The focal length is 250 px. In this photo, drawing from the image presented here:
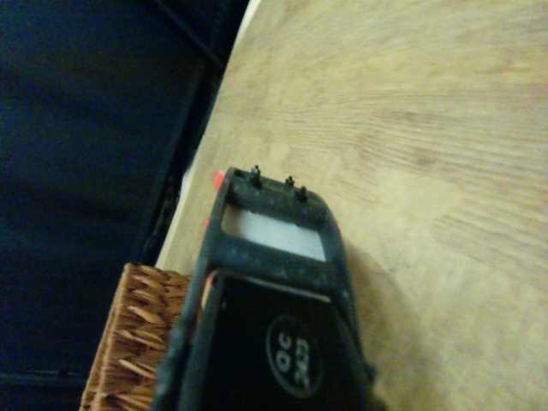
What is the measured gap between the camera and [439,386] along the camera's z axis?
0.070 meters

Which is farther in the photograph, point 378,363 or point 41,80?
point 41,80

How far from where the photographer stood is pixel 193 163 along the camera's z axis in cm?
56.7

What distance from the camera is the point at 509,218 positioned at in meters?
0.070

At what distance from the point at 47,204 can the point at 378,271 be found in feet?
1.970

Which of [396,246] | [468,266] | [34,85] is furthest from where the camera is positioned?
[34,85]

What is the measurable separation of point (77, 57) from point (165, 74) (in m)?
0.170

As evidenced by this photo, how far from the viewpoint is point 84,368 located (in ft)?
1.732

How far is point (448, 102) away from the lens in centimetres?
9.9

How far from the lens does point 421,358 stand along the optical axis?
0.254 ft

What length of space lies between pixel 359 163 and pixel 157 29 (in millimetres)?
598

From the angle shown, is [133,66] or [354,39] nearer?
[354,39]

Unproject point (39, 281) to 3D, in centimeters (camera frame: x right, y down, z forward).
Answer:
(-43.8, 19.5, 47.7)

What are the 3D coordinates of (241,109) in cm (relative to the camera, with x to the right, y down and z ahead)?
(-2.1, -12.1, 37.0)

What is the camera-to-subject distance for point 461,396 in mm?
65

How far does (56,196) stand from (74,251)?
122mm

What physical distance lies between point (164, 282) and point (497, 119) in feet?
0.930

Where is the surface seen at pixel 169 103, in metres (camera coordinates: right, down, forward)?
(-0.200, -0.197, 0.561)

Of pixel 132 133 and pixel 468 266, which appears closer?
pixel 468 266

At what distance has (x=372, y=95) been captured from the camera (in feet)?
0.452

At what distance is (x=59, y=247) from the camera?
489 millimetres

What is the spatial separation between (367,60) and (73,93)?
55.8cm

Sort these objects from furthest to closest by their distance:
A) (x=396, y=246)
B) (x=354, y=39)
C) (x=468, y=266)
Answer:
(x=354, y=39)
(x=396, y=246)
(x=468, y=266)
